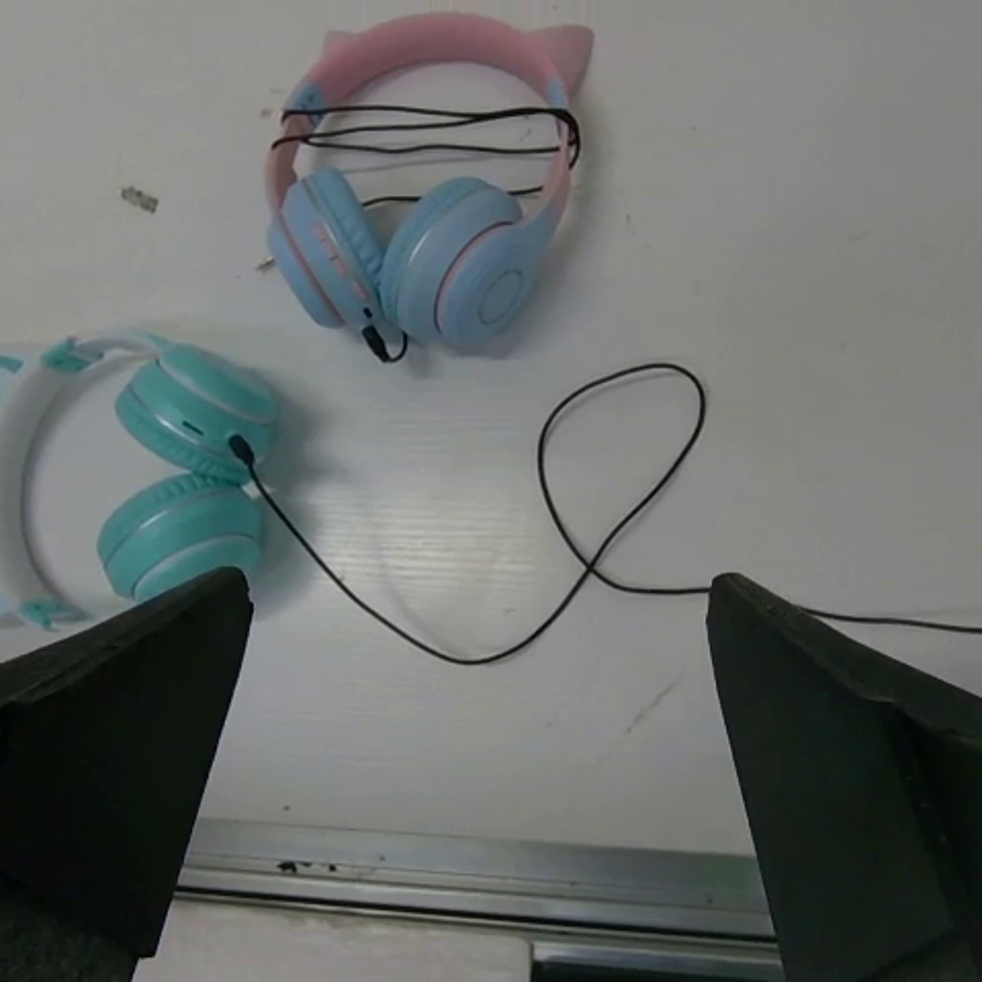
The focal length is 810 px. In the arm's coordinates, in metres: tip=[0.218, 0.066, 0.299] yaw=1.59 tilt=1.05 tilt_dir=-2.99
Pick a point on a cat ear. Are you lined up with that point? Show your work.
Cat ear: pixel (565, 41)
Going straight down, the gripper lands at: (616, 611)
Offset right in the picture ≈ -0.023 m
Offset up in the picture ≈ 0.330 m
Picture right, in the arm's axes = (cos(yaw), sin(yaw)) = (cos(1.59), sin(1.59)) = (-0.019, 1.000)
Picture up, in the arm's axes = (-sin(yaw), cos(yaw)) = (-1.000, -0.019)
Move = offset right · picture right + offset up · picture up = -0.023 · (-0.019, 1.000) + 0.330 · (-1.000, -0.019) = (-0.330, -0.029) m
New position = tip + move = (0.218, 0.066) + (-0.330, -0.029) = (-0.112, 0.037) m
Length of the move = √((-0.330)² + (-0.029)²) = 0.331 m
Lined up (within 0.02 m)? 0.331 ≥ 0.02, so no
